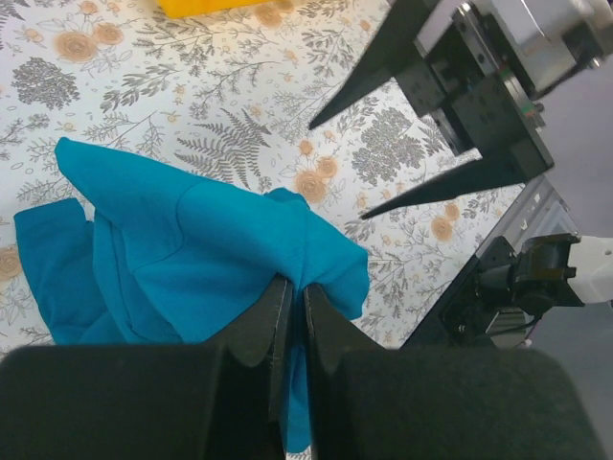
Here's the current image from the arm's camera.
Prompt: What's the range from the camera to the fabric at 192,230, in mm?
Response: 134 mm

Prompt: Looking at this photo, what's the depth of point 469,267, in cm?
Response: 57.0 cm

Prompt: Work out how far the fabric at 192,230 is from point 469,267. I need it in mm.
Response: 531 mm

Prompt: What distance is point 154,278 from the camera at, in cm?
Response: 13.9 cm

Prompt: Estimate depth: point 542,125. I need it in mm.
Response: 205 mm

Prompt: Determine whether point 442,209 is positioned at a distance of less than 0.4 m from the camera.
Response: no

